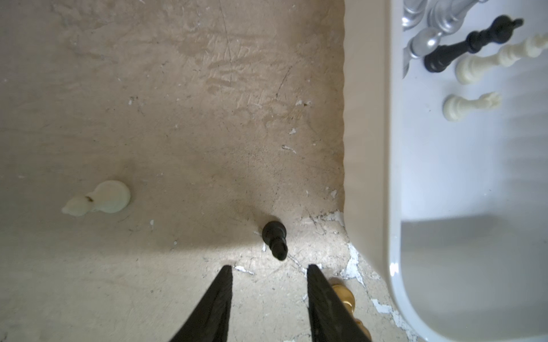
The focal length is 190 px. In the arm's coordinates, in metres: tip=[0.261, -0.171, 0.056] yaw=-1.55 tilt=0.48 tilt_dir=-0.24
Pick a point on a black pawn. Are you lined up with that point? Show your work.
Black pawn: pixel (274, 240)
Going straight down, the gripper lands at: (264, 244)
Gap right in the image: about 0.005 m
Gap up in the image: about 0.007 m
Image right, in the arm's axes = (cos(yaw), sin(yaw)) = (cos(-1.55), sin(-1.55)) = (0.021, -1.000)
Image up, in the arm's axes = (-sin(yaw), cos(yaw)) = (1.000, 0.021)
Move = gap right * image right + gap up * image up = 0.005 * (0.021, -1.000) + 0.007 * (1.000, 0.021) = (0.007, -0.005) m
Target = tip + move = (0.261, -0.171) + (0.007, -0.005) = (0.268, -0.176) m
Length of the move = sqrt(0.007^2 + (-0.005)^2) = 0.009 m
Lined up (within 0.02 m)? 0.009 < 0.02, so yes
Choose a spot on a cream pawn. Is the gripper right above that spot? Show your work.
Cream pawn: pixel (101, 197)
Going straight down, the gripper lands at: (264, 244)
Gap right in the image: about -0.095 m
Gap up in the image: about 0.035 m
Image right, in the arm's axes = (cos(yaw), sin(yaw)) = (cos(-1.55), sin(-1.55)) = (0.021, -1.000)
Image up, in the arm's axes = (-sin(yaw), cos(yaw)) = (1.000, 0.021)
Move = gap right * image right + gap up * image up = -0.095 * (0.021, -1.000) + 0.035 * (1.000, 0.021) = (0.033, 0.096) m
Target = tip + move = (0.261, -0.171) + (0.033, 0.096) = (0.294, -0.075) m
Length of the move = sqrt(0.033^2 + 0.096^2) = 0.102 m
Lined up (within 0.02 m)? 0.102 >= 0.02, so no
